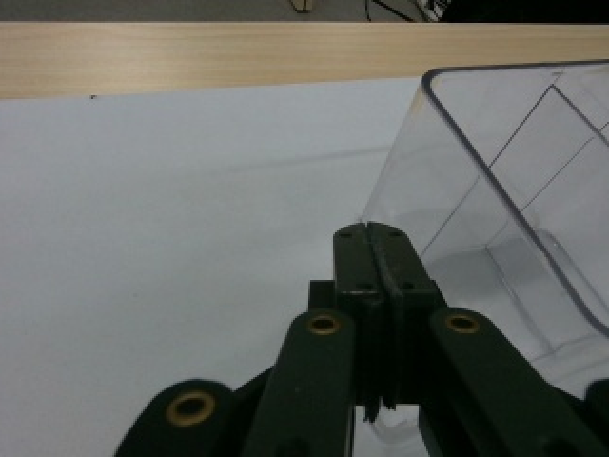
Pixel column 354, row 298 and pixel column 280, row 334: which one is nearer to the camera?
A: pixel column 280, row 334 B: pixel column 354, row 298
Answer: B
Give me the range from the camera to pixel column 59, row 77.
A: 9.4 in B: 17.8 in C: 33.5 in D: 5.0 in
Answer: A
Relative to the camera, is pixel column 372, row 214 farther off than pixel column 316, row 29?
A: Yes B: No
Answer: B
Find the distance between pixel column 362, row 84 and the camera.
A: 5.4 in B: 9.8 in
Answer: B
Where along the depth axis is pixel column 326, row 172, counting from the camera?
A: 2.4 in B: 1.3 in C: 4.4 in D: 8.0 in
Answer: D
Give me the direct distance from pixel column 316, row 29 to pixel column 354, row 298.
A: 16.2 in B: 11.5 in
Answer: B
